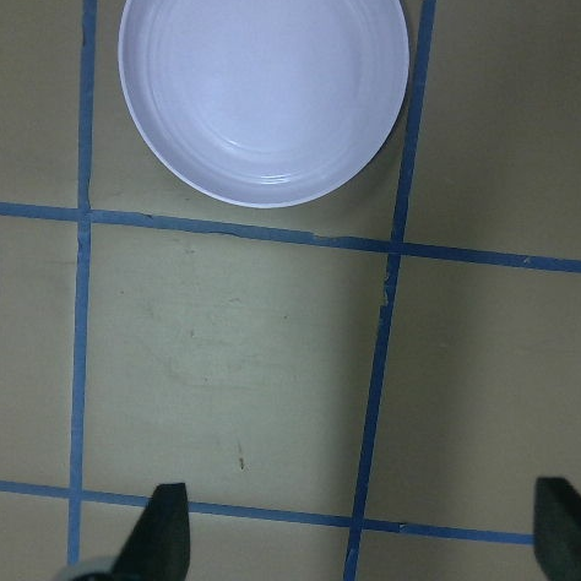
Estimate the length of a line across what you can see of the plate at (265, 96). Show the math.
Actual size ≈ 19.5 cm
Opposite edges: (126, 99), (402, 99)
Size in pixels = 402 - 126 = 276 px
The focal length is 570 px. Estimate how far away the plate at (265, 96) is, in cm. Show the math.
Distance = focal length · actual size / size in pixels = 570 · 19.5 / 276 = 40.3 cm
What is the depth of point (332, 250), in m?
0.444
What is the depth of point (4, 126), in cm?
42.8
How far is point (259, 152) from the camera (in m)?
0.423
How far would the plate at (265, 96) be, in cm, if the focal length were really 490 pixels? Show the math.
Distance = focal length · actual size / size in pixels = 490 · 19.5 / 276 = 34.6 cm
